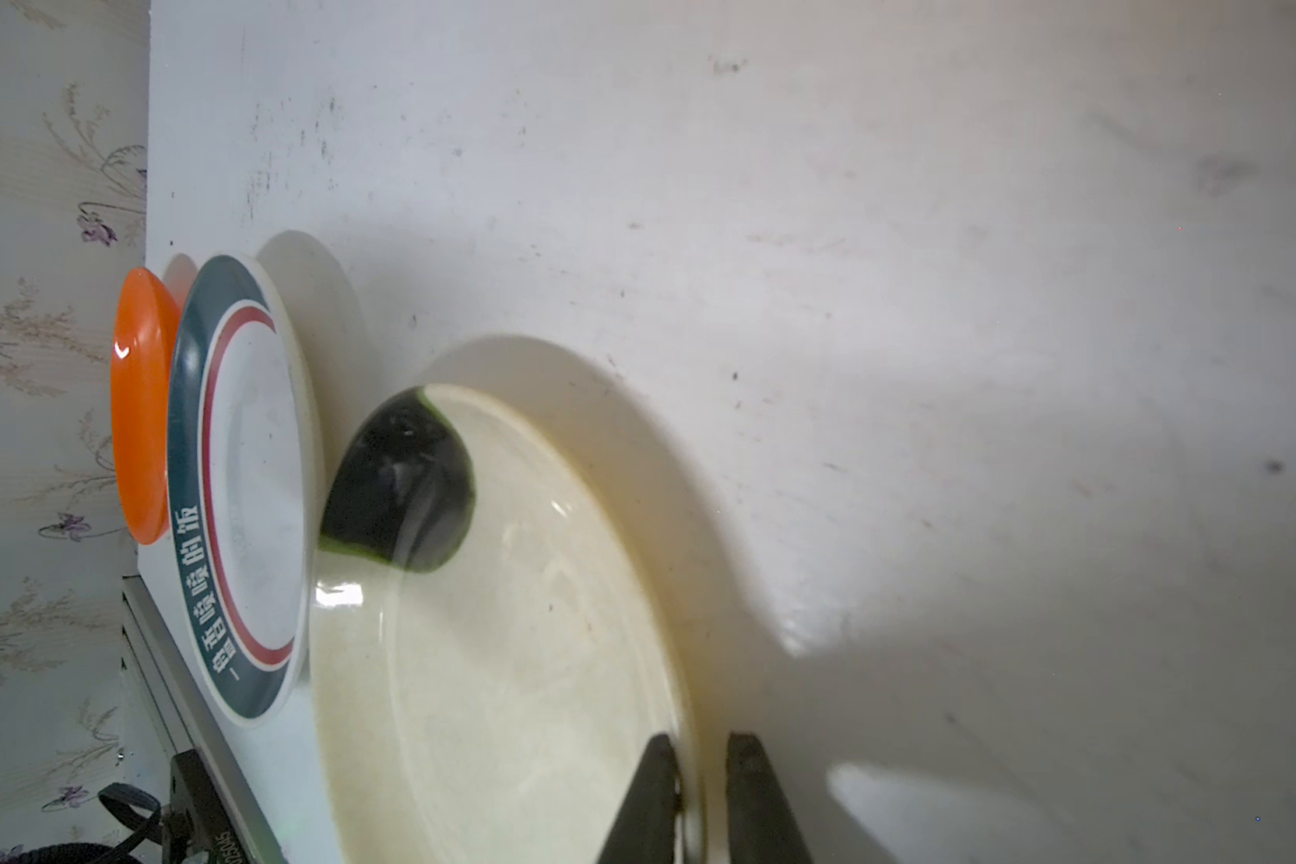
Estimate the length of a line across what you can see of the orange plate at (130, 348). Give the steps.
True size ≈ 15.5 cm
Edge pixels: (133, 537), (149, 272)
Size in the image = √((149 - 133)² + (537 - 272)²) = 265 px
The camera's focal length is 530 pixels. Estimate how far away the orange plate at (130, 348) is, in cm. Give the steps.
Distance = focal length · true size / size in the image = 530 · 15.5 / 265 = 31.0 cm
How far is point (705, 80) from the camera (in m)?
0.10
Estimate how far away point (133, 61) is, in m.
0.38
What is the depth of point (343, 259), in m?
0.19
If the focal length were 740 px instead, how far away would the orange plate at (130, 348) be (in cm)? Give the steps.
Distance = focal length · true size / size in the image = 740 · 15.5 / 265 = 43.3 cm
